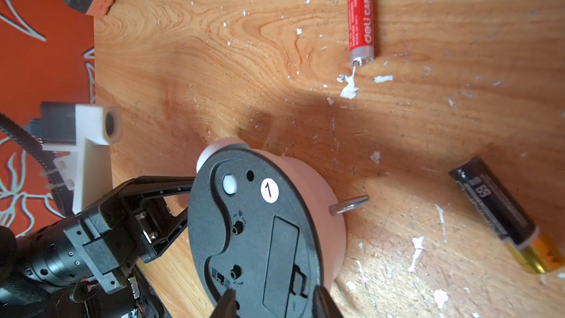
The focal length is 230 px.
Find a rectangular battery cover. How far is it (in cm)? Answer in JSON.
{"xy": [284, 240], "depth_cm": 12.8}
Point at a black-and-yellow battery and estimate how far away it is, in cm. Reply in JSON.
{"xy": [533, 250], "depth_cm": 9.3}
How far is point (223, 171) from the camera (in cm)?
15.3
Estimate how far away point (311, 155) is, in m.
0.171
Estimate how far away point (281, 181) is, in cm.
12.4
